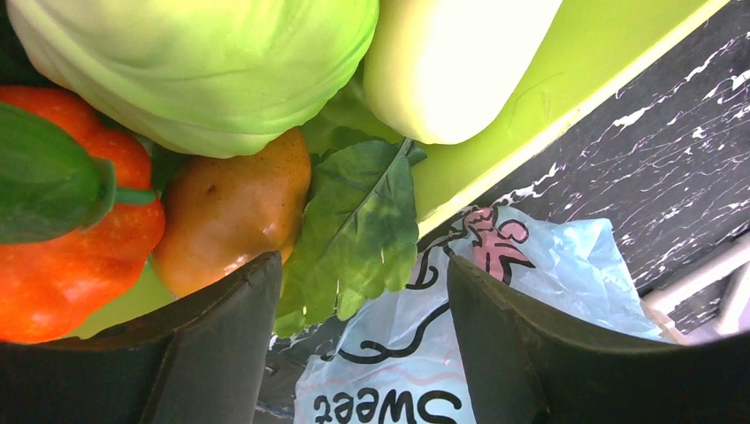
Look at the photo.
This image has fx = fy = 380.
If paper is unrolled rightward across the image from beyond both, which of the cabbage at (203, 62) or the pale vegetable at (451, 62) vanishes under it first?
the cabbage
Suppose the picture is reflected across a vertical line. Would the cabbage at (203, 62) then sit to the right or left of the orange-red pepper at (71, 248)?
left
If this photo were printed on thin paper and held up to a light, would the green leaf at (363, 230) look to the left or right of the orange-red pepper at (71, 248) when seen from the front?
right
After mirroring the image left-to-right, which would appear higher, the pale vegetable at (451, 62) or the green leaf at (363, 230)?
the pale vegetable
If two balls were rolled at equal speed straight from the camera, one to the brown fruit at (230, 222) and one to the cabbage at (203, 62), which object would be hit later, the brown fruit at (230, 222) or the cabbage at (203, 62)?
the brown fruit
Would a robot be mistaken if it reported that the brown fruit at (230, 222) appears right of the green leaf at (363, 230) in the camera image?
yes
